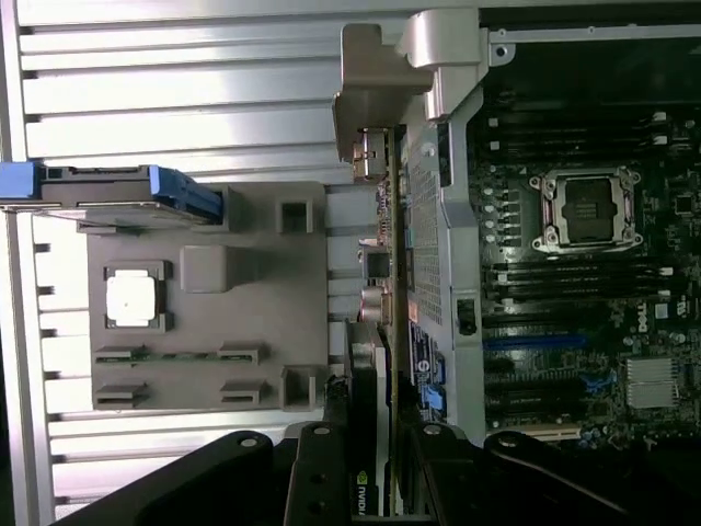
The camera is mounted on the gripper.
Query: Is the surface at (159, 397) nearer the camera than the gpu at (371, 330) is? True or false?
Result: False.
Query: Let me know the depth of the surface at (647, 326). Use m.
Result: It's roughly 0.393 metres from the lens.
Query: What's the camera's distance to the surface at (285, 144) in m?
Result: I'd estimate 0.402 metres.
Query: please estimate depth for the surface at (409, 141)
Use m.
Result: 0.352 metres or so.
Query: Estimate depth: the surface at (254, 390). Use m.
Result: 0.379 metres, roughly.
